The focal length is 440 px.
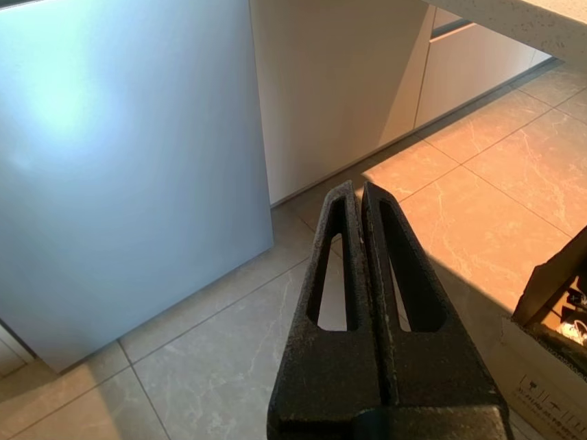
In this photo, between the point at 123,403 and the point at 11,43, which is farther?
the point at 123,403

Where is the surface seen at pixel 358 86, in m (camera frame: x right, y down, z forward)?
(0.175, -0.362, 1.179)

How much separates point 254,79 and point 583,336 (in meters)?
0.974

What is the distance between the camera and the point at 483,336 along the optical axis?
1065 millimetres

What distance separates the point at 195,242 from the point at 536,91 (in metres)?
1.517

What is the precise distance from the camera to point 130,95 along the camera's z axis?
74.9cm

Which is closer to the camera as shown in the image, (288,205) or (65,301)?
(65,301)

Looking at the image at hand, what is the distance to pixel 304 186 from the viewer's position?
1.307 meters

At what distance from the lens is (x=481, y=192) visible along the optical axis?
4.552ft

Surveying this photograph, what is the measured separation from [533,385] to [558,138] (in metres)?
1.073

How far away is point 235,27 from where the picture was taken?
2.580ft

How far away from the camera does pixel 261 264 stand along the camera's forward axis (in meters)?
1.246

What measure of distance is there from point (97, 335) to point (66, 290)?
18.2 centimetres

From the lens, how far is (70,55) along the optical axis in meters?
0.660

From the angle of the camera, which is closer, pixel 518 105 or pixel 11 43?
pixel 11 43

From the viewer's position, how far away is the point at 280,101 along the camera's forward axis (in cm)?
104.5

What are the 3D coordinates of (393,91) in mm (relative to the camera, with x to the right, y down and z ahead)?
(292, -380, 1284)

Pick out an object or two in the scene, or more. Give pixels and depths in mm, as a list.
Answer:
- fridge [88, 167]: 781 mm
